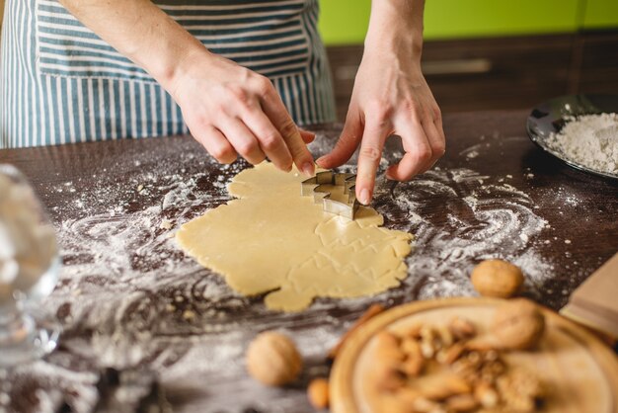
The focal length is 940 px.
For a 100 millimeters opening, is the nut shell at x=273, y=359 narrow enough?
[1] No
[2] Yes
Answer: [2]
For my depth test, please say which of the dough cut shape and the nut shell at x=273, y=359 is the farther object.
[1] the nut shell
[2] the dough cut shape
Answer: [2]
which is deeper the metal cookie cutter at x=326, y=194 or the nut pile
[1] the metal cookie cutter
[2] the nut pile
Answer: [1]
